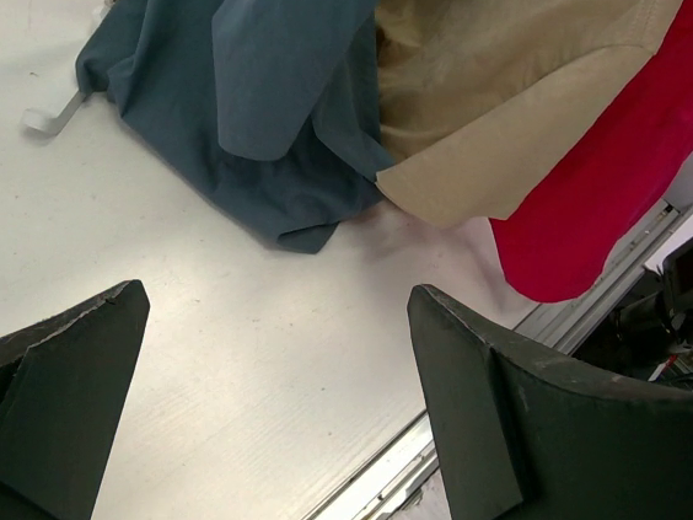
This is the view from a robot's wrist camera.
Q: Does the tan beige garment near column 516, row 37 lie closer than 0.2 meters to the tips of the claw?
A: No
